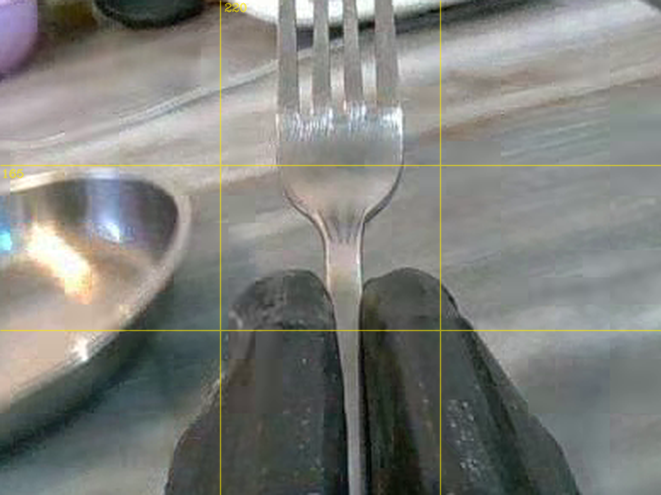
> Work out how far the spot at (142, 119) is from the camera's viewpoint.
41.6 centimeters
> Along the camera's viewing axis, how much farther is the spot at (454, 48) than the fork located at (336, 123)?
27.9 centimeters
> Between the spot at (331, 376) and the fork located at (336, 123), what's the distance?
6.4 centimeters
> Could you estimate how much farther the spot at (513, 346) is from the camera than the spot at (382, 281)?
8.8 centimeters
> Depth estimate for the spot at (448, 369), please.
7.0 centimeters
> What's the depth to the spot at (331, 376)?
7.2 centimeters
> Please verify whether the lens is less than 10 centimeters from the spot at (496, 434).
yes
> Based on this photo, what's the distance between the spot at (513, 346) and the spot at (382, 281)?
10.0 centimeters
